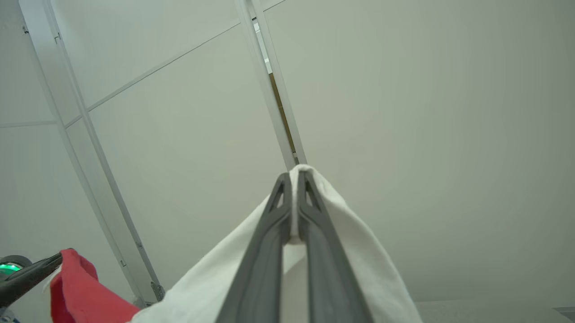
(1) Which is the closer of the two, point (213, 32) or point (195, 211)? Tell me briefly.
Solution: The nearer one is point (213, 32).
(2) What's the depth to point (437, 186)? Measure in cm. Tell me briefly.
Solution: Point (437, 186) sits about 67.8 cm away.
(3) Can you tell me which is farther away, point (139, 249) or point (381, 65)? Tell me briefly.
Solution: Point (139, 249).
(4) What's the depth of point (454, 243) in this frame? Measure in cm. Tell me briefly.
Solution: 69.0 cm from the camera.
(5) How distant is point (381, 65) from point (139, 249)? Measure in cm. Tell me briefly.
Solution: Somewhere around 139.4 cm.
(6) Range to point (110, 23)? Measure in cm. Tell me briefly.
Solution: I'd estimate 90.7 cm.
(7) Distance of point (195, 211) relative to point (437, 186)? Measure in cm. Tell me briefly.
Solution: About 93.8 cm, straight-line.
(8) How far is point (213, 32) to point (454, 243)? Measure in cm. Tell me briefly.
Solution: Around 108.1 cm.
